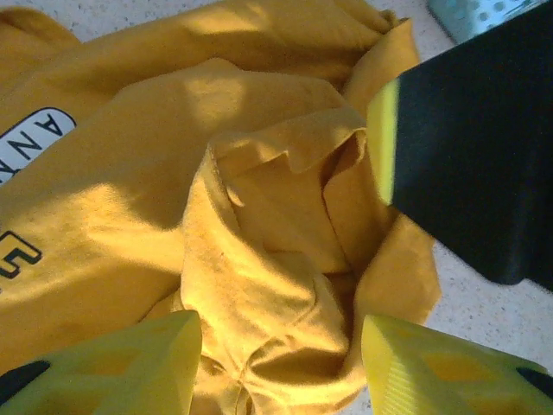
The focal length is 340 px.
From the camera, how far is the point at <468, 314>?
32.5 cm or so.

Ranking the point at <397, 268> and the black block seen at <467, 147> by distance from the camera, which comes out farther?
The point at <397, 268> is farther.

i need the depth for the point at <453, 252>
That's 8.4 cm.

